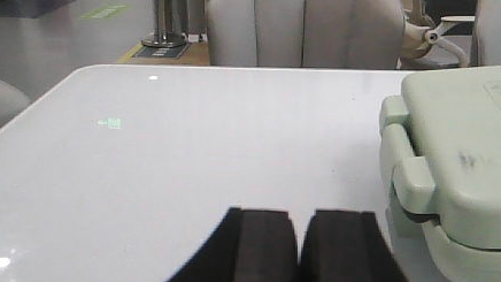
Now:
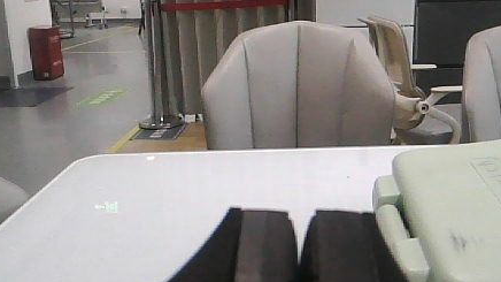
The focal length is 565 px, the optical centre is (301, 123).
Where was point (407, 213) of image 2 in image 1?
[414, 132]
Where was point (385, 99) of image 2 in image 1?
[395, 25]
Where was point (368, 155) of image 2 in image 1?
[375, 78]
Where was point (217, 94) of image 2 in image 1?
[223, 12]
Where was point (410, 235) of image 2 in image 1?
[417, 153]
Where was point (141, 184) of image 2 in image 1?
[145, 95]
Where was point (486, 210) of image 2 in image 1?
[497, 131]
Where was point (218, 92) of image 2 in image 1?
[224, 9]
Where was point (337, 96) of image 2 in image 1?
[345, 19]
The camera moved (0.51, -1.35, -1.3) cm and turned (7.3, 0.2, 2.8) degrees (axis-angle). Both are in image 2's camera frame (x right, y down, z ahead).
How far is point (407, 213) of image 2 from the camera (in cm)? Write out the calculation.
In image 1: (414, 132)
Lens distortion: small
With the camera's turn undone = (414, 132) rotated by (-7.3, -0.2, -2.8) degrees = (415, 199)
Shift in y = 199 - 213 = -14 px
Pixels from centre = 199 - 123 = 76 px
Depth = (focal length · move down - pixels from centre · move ahead) / shift = (565 · (-1.35) - 76 · (-1.3)) / (-14) = (-762.75 - (-98.8)) / (-14) = -663.95 / (-14) = 47.4 cm
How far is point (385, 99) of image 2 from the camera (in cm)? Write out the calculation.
In image 1: (395, 25)
Lens distortion: small
With the camera's turn undone = (395, 25) rotated by (-7.3, -0.2, -2.8) degrees = (389, 94)
Shift in y = 94 - 99 = -5 px, too small to triangulate
Depth ≈ 139.5 cm
